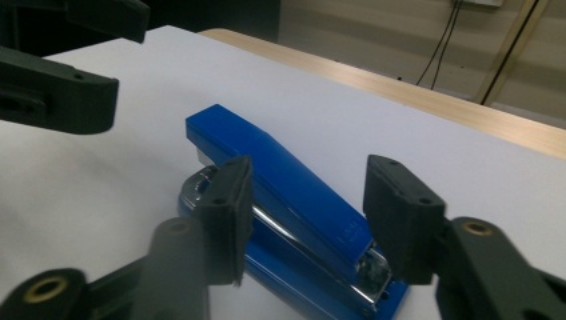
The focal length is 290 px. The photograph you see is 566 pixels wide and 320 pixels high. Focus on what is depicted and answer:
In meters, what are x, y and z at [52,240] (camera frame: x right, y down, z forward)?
(-0.129, 0.046, 0.161)

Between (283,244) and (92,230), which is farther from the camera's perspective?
(92,230)

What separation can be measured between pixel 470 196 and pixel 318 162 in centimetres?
10.4

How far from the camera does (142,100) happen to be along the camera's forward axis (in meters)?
0.282

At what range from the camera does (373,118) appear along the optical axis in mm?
265

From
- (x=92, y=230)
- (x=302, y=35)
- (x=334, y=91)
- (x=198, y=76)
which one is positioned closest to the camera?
(x=92, y=230)

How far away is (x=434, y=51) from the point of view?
1175mm

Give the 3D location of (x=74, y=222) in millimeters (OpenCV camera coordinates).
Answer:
(-124, 37, 171)

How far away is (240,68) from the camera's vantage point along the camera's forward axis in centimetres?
34.3

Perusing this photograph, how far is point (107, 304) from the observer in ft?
0.191

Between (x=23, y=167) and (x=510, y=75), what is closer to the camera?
(x=23, y=167)

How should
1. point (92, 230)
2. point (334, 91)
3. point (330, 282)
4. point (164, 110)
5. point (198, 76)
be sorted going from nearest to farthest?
point (330, 282) < point (92, 230) < point (164, 110) < point (334, 91) < point (198, 76)

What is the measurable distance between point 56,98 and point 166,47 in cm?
33.8

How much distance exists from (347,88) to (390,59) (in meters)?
1.118

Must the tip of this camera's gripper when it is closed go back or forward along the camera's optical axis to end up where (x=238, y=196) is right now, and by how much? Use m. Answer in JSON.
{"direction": "back", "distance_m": 0.042}

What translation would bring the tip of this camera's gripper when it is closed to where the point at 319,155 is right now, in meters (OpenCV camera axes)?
(0.020, -0.010, 0.111)

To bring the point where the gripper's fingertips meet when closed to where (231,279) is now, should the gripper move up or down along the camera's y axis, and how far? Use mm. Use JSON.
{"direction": "down", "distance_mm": 22}

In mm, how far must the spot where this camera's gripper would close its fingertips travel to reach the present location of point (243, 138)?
46

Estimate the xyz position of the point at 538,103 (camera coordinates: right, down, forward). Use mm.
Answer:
(976, -214, 1098)

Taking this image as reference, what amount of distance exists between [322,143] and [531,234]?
144mm

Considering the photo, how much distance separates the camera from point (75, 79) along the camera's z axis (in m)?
0.094

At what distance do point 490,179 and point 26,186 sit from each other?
0.320 m

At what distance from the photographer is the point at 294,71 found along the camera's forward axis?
1.112 ft

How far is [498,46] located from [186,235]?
1384 mm

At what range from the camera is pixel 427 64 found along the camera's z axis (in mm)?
1212

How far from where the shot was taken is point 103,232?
16.6 centimetres

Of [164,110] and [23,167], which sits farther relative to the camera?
[164,110]
